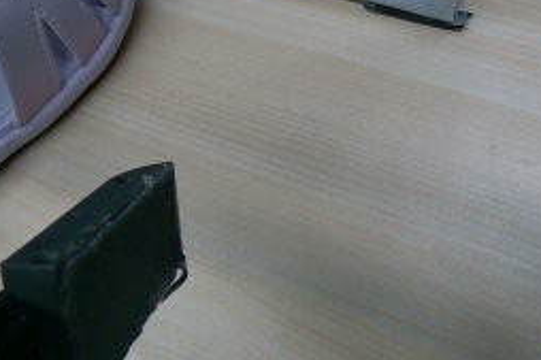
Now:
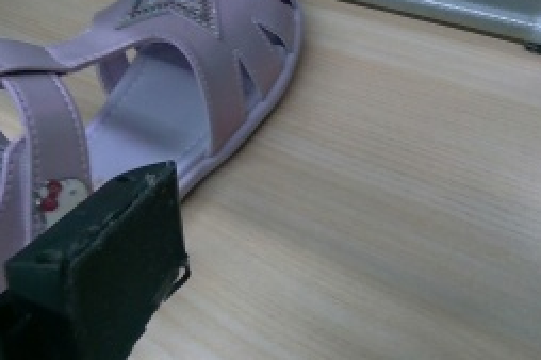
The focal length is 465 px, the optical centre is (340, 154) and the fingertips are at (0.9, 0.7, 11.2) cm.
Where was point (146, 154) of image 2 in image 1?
out of view
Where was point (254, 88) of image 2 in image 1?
[69, 53]
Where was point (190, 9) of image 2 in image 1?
out of view
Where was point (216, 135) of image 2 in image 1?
[20, 104]
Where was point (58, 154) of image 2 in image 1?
out of view
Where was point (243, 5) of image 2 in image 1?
out of view
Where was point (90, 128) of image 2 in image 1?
out of view
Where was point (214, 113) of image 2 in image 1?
[14, 80]
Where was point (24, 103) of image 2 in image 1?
out of view
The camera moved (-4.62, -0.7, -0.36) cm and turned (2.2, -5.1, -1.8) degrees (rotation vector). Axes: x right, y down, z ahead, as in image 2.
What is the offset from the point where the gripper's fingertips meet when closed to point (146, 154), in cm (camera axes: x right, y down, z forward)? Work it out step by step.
Same point in image 1: out of view, so can't triangulate
Estimated depth ~ 16.9 cm
Right of the camera = (x - centre x) * depth / focal length = (146 - 340) * 16.9 / 465 = -7.1 cm
Down from the camera = (y - centre y) * depth / focal length = (154 - 154) * 16.9 / 465 = 0.0 cm
Offset = (right, down, depth) - fingertips = (-7.1, 0.0, 16.9) - (0.9, 0.7, 11.2) = (-8.0, -0.7, 5.7) cm
Between the fingers? no
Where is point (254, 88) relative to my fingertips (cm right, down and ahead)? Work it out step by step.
Same point in image 1: (69, 53)
Lens distortion: small
Corrected for the turn = (69, 53) rotated by (-2.2, 5.1, 1.8) degrees = (126, 68)
Parallax in x = 126 - 254 = -128 px
Pixels from centre = 126 - 340 = -214 px
Depth = (focal length * move right - pixels from centre * move ahead) / parallax = (465 * (-4.62) - (-214) * (-0.36)) / (-128) = (-2148.3 - 77.04) / (-128) = -2225.34 / (-128) = 17.4 cm
Right of the camera = (x - centre x) * depth / focal length = (254 - 340) * 17.4 / 465 = -3.2 cm
Down from the camera = (y - centre y) * depth / focal length = (88 - 154) * 17.4 / 465 = -2.5 cm
Offset = (right, down, depth) - fingertips = (-3.2, -2.5, 17.4) - (0.9, 0.7, 11.2) = (-4.1, -3.2, 6.2) cm
Between the fingers? no
